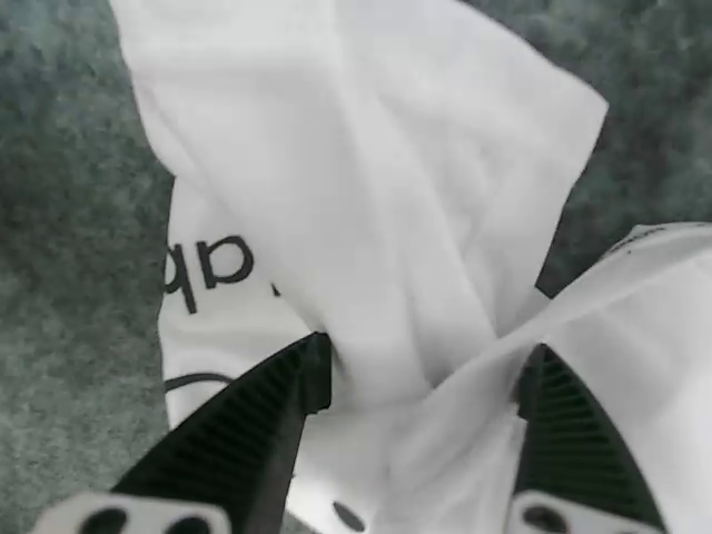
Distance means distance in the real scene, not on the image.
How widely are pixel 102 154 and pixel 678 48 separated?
13.7cm

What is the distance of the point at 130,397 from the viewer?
0.473ft

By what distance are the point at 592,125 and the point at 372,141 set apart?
0.053 metres

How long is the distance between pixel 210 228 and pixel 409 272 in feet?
0.163

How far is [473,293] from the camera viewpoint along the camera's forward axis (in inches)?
4.78

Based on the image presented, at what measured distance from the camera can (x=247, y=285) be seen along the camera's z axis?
0.129 metres

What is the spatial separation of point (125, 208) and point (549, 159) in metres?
0.103

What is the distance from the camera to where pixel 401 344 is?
125 millimetres

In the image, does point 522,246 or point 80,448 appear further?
point 80,448

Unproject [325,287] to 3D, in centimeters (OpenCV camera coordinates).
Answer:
(-1.0, 0.5, 12.5)

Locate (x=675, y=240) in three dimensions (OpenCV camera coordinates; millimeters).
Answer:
(71, -6, 115)

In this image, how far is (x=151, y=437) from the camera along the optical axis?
5.90 inches

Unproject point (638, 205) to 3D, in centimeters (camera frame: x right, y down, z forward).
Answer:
(7.0, -1.6, 13.0)

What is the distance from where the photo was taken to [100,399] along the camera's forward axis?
0.144 meters

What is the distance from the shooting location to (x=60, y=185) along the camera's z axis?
0.122 meters

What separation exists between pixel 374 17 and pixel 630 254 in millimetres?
78

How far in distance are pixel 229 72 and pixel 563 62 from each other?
0.075 meters

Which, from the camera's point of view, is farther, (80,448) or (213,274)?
(80,448)

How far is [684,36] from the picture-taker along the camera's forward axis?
0.116m

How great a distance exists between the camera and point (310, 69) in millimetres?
110
